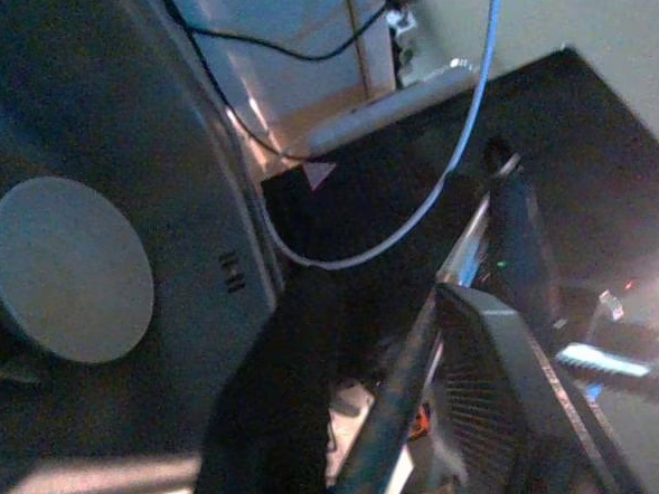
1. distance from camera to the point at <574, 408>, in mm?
approx. 64 mm
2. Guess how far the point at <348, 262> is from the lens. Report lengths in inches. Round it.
approx. 18 in
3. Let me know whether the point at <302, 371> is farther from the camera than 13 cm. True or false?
false
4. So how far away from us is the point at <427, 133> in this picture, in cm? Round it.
approx. 54 cm
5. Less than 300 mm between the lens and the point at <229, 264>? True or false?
false
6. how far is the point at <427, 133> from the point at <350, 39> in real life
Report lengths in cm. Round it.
approx. 17 cm
